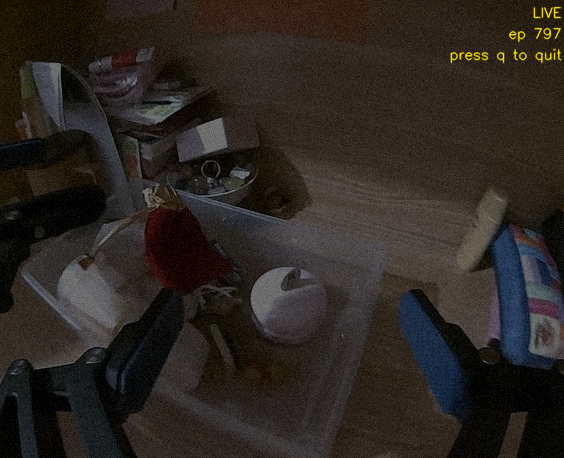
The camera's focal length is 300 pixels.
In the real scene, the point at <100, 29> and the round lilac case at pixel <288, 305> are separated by 0.49 m, point to point.
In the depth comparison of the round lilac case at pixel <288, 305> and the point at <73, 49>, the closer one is the round lilac case at pixel <288, 305>.
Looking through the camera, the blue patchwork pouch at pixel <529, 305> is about 0.18 m away.
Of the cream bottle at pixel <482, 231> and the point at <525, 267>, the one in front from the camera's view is the point at <525, 267>.
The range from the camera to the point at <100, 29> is 0.34 m.
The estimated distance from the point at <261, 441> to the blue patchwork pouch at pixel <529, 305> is 0.23 m.
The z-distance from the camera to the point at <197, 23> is 0.30 m.
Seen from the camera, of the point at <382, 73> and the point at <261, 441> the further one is the point at <382, 73>.
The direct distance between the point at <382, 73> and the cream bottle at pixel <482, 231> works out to 0.19 m.
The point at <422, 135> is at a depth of 0.28 m.
